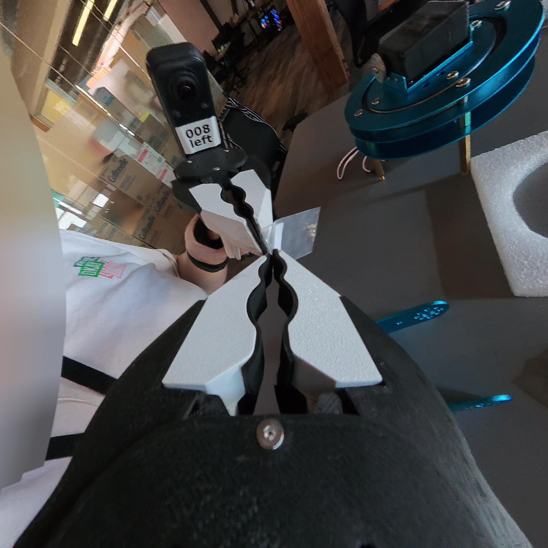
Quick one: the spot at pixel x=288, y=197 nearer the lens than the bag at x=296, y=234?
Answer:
no
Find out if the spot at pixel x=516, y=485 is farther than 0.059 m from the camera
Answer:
yes
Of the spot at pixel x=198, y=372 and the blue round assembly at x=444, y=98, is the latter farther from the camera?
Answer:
yes
